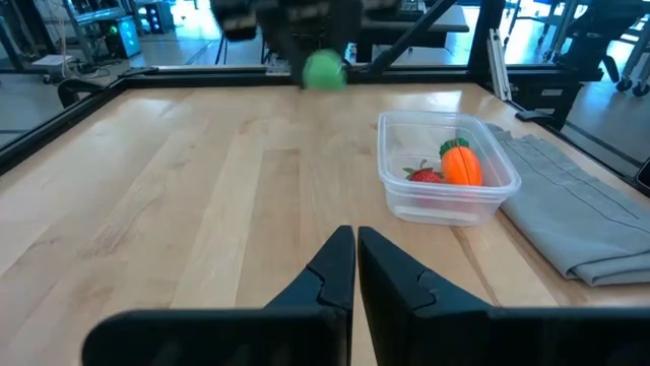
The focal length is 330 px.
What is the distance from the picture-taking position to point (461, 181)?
329 millimetres

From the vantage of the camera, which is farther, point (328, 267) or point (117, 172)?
point (117, 172)

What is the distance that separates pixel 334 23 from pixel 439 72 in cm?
46.0

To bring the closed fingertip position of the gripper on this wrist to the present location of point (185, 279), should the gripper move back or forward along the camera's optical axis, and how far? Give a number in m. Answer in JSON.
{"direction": "forward", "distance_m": 0.150}

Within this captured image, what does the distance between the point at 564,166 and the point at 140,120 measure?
0.597m

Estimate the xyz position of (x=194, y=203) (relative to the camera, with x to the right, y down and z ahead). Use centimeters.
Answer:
(-13.9, 1.8, 34.2)

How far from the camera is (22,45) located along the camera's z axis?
3314 mm

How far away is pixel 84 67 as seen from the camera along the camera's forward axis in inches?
136.31

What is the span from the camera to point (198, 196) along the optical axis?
1.157 feet

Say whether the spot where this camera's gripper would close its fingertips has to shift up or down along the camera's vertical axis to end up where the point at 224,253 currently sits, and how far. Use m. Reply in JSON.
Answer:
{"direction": "down", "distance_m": 0.039}

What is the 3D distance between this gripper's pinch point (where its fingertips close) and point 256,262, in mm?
186

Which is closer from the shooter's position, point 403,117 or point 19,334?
point 19,334

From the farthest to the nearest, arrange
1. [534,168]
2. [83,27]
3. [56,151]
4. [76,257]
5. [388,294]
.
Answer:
[83,27]
[56,151]
[534,168]
[76,257]
[388,294]

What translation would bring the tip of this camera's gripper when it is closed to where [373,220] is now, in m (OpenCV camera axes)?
(0.035, 0.014, 0.215)

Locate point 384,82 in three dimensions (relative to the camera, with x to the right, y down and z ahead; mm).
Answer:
(119, -216, 686)

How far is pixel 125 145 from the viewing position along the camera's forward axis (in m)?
0.448

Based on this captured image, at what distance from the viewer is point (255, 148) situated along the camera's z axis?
1.458 feet

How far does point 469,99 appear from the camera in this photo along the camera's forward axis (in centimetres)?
62.0

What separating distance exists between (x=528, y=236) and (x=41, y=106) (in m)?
3.752

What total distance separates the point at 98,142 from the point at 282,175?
0.919ft

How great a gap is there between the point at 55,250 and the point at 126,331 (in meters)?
0.329

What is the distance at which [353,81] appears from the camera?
684 millimetres

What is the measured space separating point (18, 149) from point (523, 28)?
489.5 cm

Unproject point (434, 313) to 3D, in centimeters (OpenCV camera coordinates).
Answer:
(1.8, 2.1, 5.4)

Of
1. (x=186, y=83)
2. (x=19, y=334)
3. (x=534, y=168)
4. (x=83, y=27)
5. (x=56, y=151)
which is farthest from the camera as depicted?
(x=83, y=27)

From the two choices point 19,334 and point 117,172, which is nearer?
point 19,334

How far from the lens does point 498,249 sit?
11.48 inches
